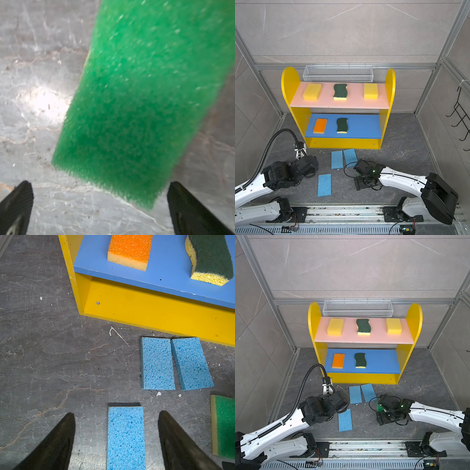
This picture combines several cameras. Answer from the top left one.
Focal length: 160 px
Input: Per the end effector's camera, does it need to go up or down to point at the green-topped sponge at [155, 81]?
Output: Looks like up.
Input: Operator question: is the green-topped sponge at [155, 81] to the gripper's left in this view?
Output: No.
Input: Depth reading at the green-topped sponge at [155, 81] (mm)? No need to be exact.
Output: The depth is 98 mm.
